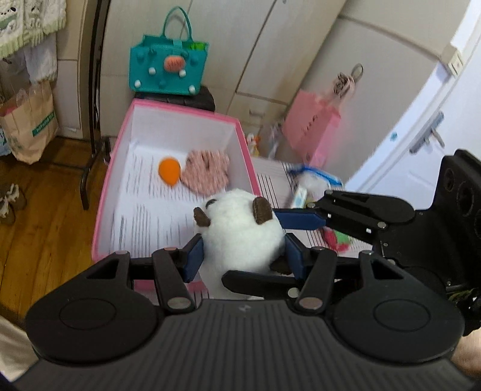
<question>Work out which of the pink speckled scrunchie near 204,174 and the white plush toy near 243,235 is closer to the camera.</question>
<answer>The white plush toy, I think.</answer>
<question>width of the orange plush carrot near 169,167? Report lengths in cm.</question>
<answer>It's about 4.6 centimeters across.</answer>
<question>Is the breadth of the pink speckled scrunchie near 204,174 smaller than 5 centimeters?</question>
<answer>No</answer>
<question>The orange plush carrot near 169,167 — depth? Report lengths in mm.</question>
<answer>Around 382 millimeters.</answer>
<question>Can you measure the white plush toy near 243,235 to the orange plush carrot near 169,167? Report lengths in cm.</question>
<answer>~28.1 centimeters</answer>
